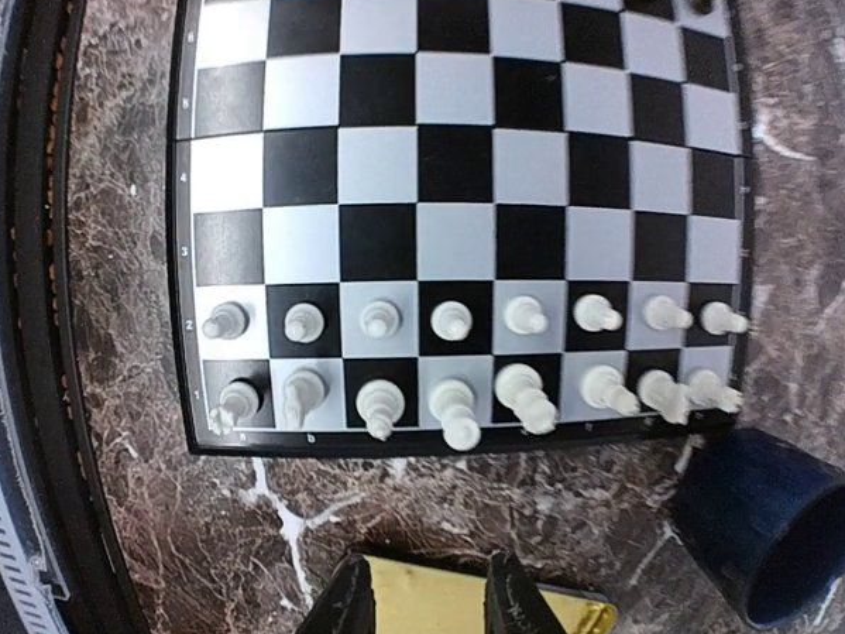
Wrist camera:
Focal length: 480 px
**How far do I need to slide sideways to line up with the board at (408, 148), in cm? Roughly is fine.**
Estimate: 1 centimeter to the left.

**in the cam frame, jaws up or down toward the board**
Head up to aim at the board.

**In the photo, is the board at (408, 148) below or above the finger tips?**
In the photo, the board at (408, 148) is above the finger tips.

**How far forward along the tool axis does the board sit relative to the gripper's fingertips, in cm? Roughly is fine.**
14 centimeters more.

